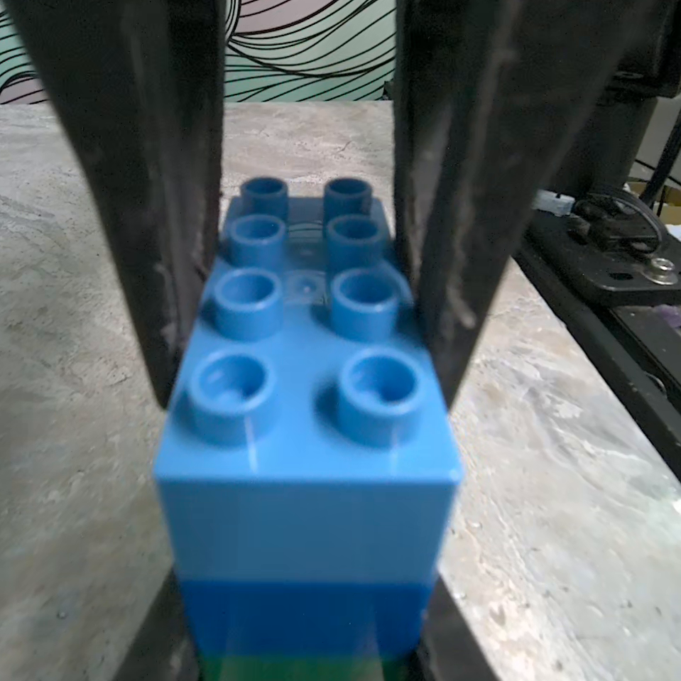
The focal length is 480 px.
The range from the camera to the blue brick @ (308, 469) is 2 inches.
